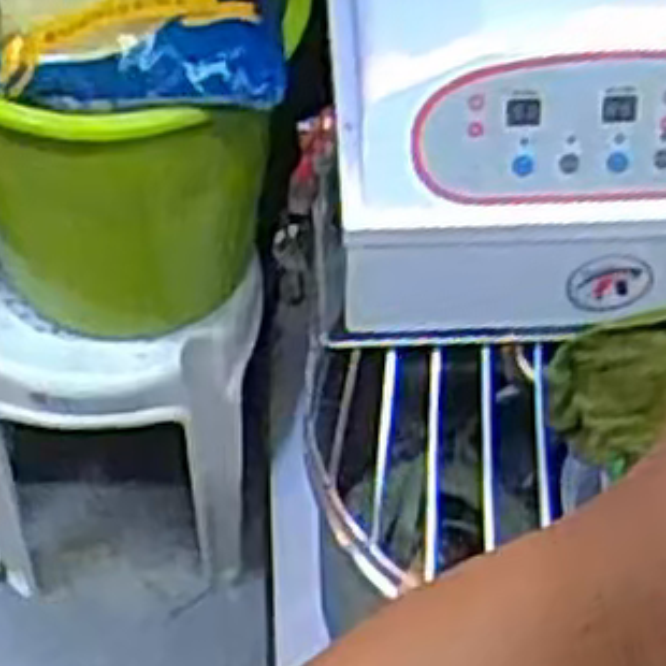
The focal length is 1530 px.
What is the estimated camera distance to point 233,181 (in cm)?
134.5

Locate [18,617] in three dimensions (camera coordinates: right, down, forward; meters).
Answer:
(-0.365, 0.329, 1.741)

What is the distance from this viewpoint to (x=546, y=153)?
1035mm

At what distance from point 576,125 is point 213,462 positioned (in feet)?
2.31

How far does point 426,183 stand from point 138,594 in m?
0.88

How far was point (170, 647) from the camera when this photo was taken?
1.73 m

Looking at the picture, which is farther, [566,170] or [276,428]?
[276,428]

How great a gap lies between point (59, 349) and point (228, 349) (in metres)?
0.17

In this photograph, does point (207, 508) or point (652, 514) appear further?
point (207, 508)

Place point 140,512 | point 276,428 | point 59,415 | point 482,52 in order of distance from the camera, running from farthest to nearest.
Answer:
point 140,512 > point 276,428 > point 59,415 > point 482,52

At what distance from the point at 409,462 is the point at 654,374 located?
0.842ft

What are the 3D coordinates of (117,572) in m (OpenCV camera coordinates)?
(-0.257, 0.284, 1.795)

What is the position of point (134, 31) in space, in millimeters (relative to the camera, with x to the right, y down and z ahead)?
(-150, -225, 1172)

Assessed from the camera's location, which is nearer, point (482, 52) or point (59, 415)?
point (482, 52)

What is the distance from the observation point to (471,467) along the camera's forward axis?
52.32 inches

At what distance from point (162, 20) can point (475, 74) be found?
0.28 m

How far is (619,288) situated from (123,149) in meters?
0.41

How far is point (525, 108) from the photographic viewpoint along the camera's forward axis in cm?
102.5

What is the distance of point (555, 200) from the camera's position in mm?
1046

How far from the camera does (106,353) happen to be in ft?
4.76

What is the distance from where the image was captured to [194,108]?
118.6 centimetres

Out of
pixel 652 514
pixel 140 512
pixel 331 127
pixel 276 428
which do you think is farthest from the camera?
pixel 140 512

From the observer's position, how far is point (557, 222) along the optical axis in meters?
1.05
